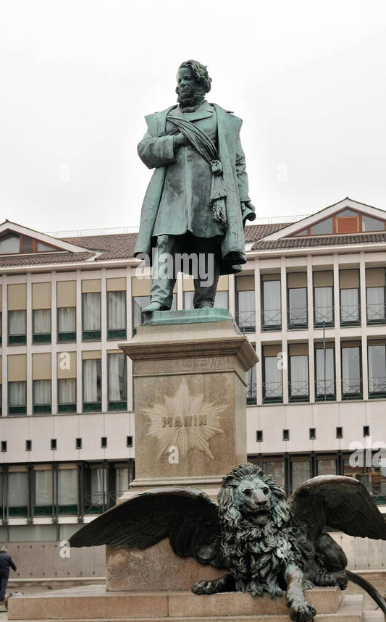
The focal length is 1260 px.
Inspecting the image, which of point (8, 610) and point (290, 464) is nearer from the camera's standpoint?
point (8, 610)

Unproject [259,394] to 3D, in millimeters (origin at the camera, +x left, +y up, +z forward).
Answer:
(-3141, -3927, 59427)

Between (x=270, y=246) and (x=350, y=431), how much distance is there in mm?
9659

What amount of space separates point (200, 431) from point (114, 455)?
1891 inches

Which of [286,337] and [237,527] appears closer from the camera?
[237,527]

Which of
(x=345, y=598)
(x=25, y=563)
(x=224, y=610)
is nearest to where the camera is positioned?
(x=224, y=610)

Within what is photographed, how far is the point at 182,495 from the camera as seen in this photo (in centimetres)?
1083

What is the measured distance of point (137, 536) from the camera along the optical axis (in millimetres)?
11158

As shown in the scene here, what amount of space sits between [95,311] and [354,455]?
1438 cm

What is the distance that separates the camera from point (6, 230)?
208ft

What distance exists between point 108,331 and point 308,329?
974 centimetres

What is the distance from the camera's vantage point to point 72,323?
62.0 metres

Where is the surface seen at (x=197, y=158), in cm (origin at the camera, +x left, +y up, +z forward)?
(-5, 160, 1320)

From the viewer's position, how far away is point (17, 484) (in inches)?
2381

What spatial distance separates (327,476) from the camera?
10975 mm

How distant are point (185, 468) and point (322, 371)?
47954 mm

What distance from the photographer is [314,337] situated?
59819 millimetres

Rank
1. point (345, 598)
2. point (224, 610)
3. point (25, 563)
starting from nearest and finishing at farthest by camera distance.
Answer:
point (224, 610), point (345, 598), point (25, 563)

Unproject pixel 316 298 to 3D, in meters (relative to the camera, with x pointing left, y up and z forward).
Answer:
(-5.88, 0.59, 60.24)

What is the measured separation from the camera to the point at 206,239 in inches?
518

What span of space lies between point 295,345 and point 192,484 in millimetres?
48756

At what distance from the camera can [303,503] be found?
11.0 m

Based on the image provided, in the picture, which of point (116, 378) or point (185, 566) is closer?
point (185, 566)
